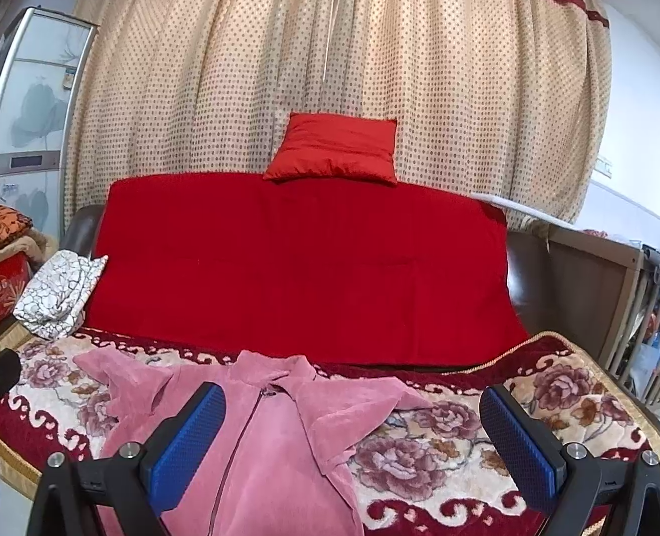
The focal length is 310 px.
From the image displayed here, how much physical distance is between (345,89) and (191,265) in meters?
0.860

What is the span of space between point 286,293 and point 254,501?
546 millimetres

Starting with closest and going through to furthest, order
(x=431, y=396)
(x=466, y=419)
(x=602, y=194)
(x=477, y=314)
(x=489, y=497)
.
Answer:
(x=489, y=497) < (x=466, y=419) < (x=431, y=396) < (x=477, y=314) < (x=602, y=194)

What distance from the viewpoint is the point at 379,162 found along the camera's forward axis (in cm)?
93.1

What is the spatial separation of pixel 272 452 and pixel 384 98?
3.967ft

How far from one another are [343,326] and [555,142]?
127.3 centimetres

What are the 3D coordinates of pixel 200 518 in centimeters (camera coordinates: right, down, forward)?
(-16.8, 30.2, 25.9)

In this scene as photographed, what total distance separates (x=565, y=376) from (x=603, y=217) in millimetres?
1132

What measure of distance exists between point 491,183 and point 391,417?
962 mm

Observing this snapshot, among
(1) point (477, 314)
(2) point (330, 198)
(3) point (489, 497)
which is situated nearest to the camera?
(3) point (489, 497)

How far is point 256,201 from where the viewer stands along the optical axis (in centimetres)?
88.3

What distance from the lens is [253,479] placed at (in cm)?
32.6

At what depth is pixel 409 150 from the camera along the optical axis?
108.0 cm

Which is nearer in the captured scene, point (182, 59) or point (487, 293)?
point (487, 293)

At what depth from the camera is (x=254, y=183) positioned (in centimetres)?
90.6

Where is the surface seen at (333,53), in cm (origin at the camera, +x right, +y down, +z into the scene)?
(-0.1, -86.3, 100.8)

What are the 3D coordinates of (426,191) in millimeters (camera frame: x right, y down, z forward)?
(293, -239, 894)

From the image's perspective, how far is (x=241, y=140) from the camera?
1.064 meters

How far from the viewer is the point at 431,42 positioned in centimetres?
95.1

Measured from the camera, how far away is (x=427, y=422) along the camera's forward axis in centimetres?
48.2

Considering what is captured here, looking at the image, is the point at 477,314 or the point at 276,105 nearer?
the point at 477,314

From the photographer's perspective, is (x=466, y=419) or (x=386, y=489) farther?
(x=466, y=419)

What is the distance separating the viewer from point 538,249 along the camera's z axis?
3.054ft
